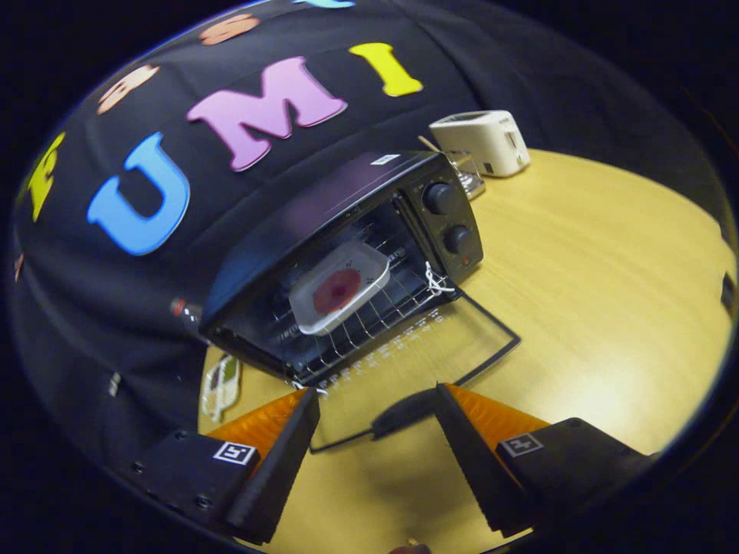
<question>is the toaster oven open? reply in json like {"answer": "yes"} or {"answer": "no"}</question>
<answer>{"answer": "yes"}</answer>
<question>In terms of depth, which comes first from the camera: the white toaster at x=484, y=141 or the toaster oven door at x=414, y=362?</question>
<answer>the toaster oven door</answer>
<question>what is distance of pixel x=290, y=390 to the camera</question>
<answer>34.3 centimeters</answer>
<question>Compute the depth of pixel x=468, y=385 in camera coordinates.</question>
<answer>22.7 centimeters</answer>
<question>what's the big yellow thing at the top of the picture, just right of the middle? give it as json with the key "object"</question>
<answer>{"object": "letter i"}</answer>
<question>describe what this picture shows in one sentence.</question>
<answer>a gripper with black and orange fingers faces an open black toaster oven with a white tray holding something red inside, on a light wooden table with a white appliance behind it and colorful letters on a dark cloth backdrop.</answer>
